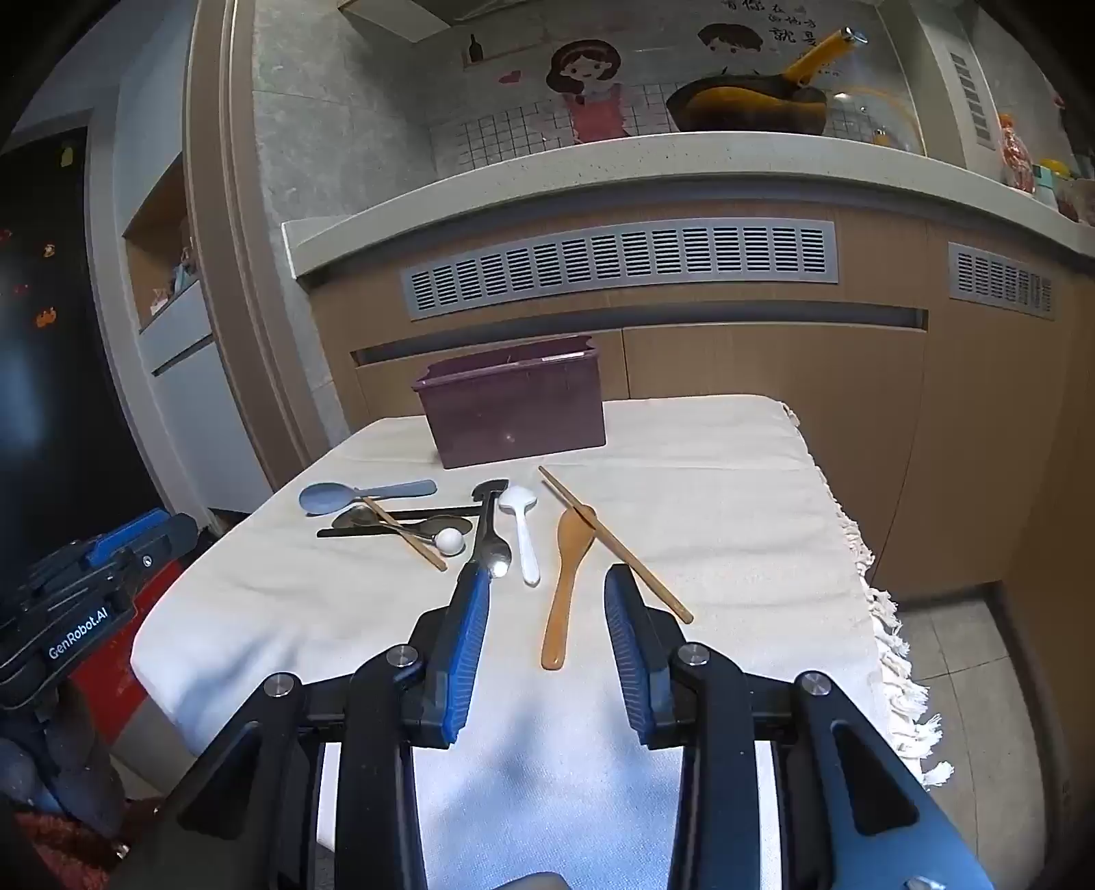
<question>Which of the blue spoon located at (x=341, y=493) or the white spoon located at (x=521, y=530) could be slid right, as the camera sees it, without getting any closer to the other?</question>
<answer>the white spoon</answer>
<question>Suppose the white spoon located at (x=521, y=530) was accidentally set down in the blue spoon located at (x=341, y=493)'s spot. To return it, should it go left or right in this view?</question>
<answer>right</answer>
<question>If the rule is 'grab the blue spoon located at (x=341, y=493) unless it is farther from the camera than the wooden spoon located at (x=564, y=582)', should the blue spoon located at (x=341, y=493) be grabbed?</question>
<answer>no</answer>
